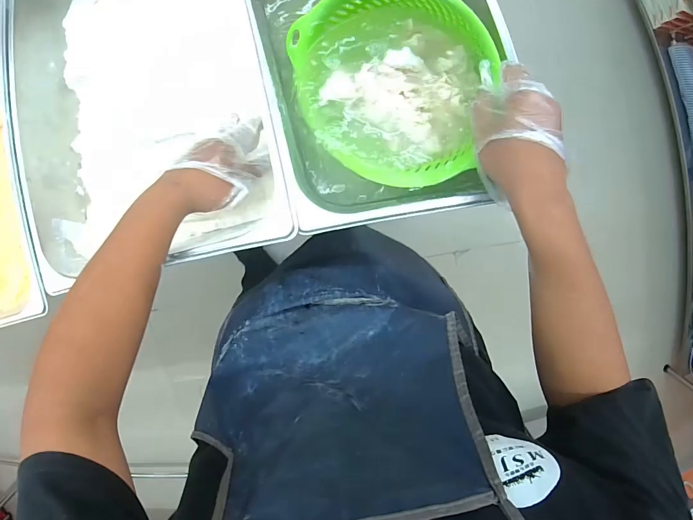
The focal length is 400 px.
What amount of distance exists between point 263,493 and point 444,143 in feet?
1.246

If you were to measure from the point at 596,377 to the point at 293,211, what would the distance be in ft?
1.088

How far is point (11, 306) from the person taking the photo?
47.4 centimetres

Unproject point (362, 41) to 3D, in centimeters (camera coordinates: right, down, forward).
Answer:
(2.6, -24.2, 39.0)

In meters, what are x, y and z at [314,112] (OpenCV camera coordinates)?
(-0.031, -0.164, 0.416)

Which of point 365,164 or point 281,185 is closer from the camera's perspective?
point 281,185

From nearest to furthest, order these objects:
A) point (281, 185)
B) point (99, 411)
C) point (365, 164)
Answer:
point (99, 411)
point (281, 185)
point (365, 164)

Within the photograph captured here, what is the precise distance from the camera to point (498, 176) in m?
0.309

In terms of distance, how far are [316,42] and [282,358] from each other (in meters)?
0.340

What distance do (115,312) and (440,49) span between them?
41.9cm

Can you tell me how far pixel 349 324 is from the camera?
13.93 inches

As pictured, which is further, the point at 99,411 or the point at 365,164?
the point at 365,164

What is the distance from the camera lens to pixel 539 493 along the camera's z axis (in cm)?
18.9

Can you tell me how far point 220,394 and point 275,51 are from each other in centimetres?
37.3

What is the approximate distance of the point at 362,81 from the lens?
0.404 meters

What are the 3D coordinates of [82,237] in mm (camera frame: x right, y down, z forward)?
(-358, -42, 456)

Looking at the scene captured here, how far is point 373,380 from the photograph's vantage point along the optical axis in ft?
1.030

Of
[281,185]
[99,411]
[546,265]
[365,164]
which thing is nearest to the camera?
[99,411]

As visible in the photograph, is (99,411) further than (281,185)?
No

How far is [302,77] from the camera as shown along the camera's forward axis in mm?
408

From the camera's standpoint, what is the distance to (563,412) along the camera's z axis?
1.051 feet

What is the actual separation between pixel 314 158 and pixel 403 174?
0.099 meters

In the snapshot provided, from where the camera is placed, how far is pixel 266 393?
0.322 metres
